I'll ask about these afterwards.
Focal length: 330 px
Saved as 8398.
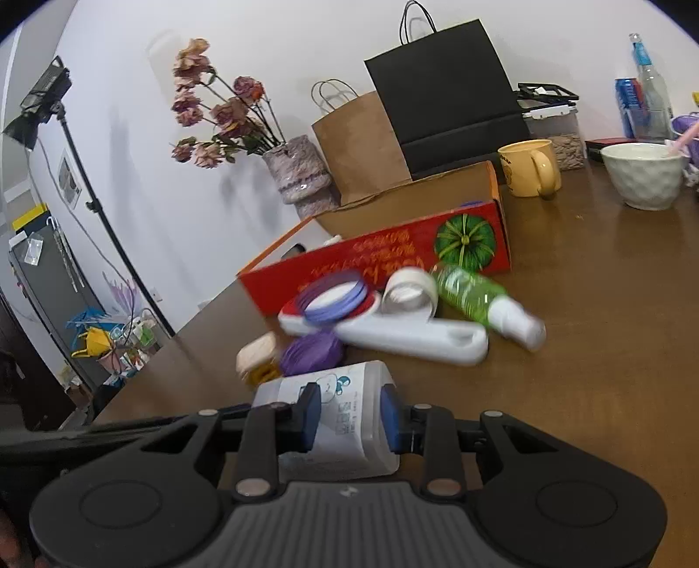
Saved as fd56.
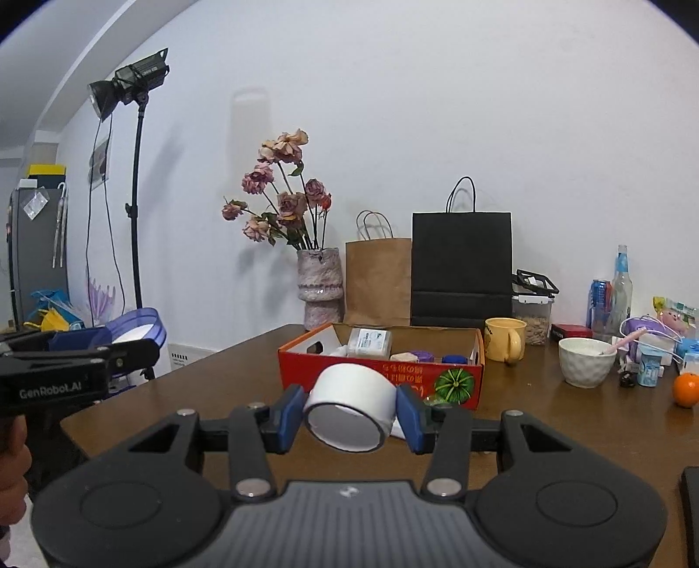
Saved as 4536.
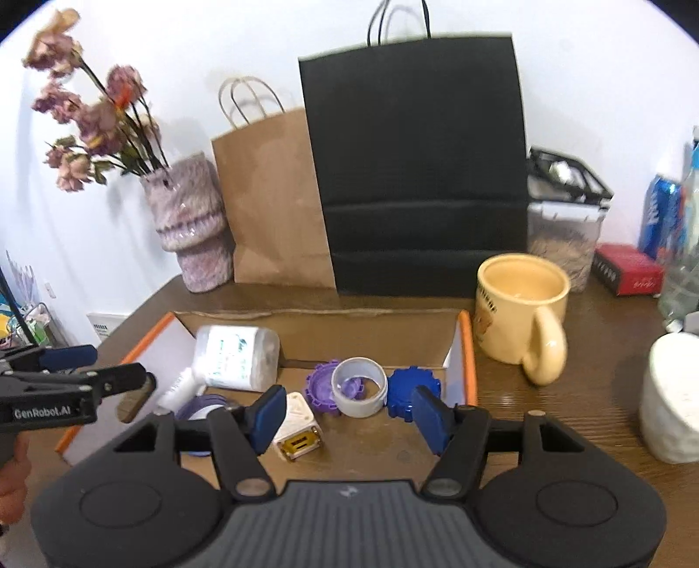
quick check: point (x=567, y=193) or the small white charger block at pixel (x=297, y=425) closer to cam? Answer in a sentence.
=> When point (x=567, y=193) and the small white charger block at pixel (x=297, y=425) are compared by distance to the camera, the closer is the small white charger block at pixel (x=297, y=425).
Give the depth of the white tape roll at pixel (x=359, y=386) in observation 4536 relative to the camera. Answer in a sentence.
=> The white tape roll at pixel (x=359, y=386) in observation 4536 lies at roughly 10.7 inches from the camera.
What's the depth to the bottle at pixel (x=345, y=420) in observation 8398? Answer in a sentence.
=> Seen from the camera, the bottle at pixel (x=345, y=420) in observation 8398 lies at a depth of 5.2 inches.
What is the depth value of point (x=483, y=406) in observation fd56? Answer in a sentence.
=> Seen from the camera, point (x=483, y=406) in observation fd56 lies at a depth of 17.8 inches.
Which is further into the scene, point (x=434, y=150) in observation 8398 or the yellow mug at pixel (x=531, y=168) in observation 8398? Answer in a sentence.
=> Of the pair point (x=434, y=150) in observation 8398 and the yellow mug at pixel (x=531, y=168) in observation 8398, the one farther out is point (x=434, y=150) in observation 8398.
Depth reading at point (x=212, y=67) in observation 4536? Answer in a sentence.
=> The distance between the lens and point (x=212, y=67) in observation 4536 is 15.9 inches.
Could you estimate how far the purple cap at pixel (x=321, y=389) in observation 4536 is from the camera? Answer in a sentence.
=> In camera coordinates, the purple cap at pixel (x=321, y=389) in observation 4536 has a depth of 11.3 inches.
